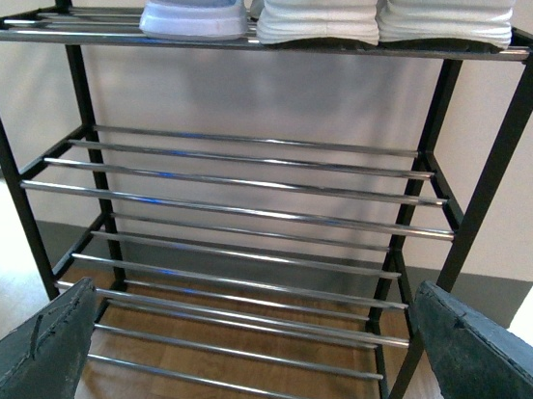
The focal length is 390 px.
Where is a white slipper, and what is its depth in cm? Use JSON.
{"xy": [186, 8], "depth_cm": 31.1}
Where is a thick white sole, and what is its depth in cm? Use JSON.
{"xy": [439, 3], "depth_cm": 26.0}
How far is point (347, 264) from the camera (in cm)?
70.3
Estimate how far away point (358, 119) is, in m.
0.55
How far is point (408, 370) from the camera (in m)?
0.48
